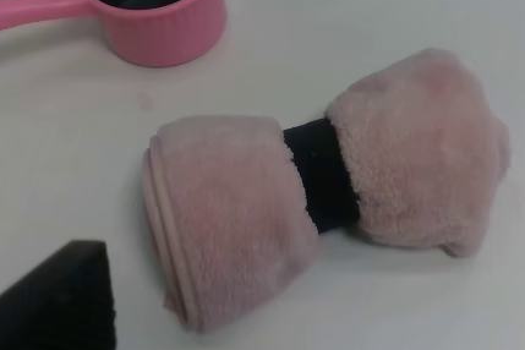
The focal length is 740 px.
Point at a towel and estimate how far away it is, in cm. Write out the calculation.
Location: (416, 152)
Endpoints: (153, 236), (508, 137)
Span in the image = sqrt((508 - 153)^2 + (236 - 137)^2) = 369 px
Actual span ≈ 18.5 cm
Distance from the camera = focal length * actual span / span in the image = 740 * 18.5 / 369 = 37.1 cm
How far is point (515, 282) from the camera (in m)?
0.399
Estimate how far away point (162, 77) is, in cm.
48.7
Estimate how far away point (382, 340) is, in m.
0.379
